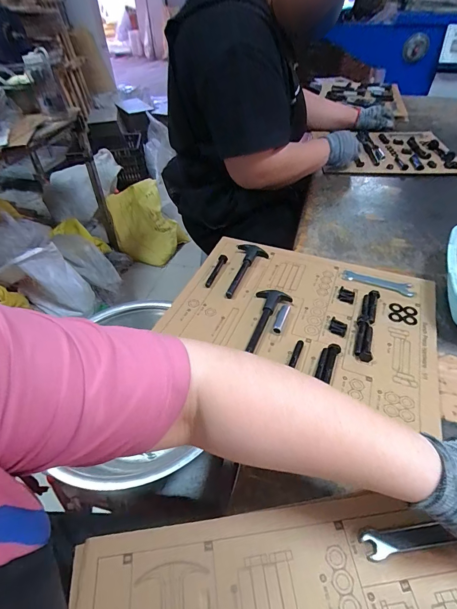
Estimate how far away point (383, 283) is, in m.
0.543
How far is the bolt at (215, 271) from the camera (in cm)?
57.1
